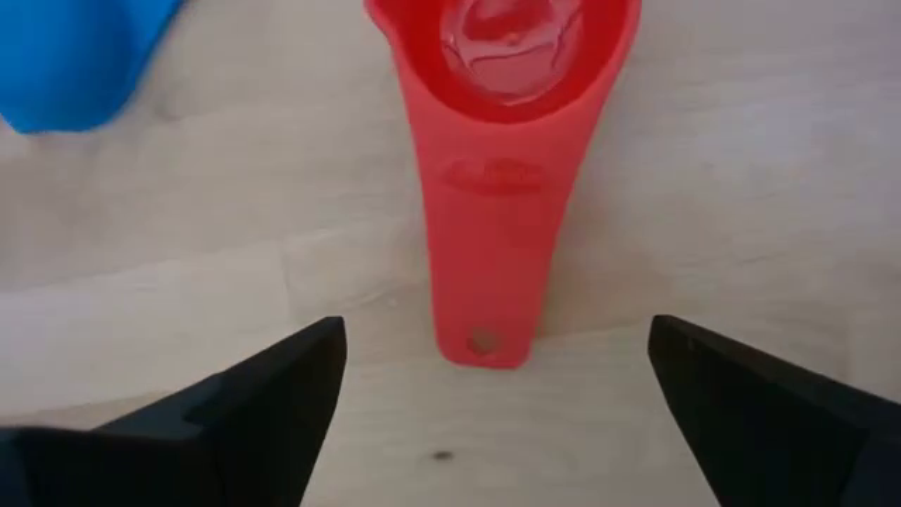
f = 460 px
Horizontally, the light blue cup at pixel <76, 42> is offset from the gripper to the left.
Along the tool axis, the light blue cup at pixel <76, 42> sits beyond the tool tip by 6.2 centimeters.
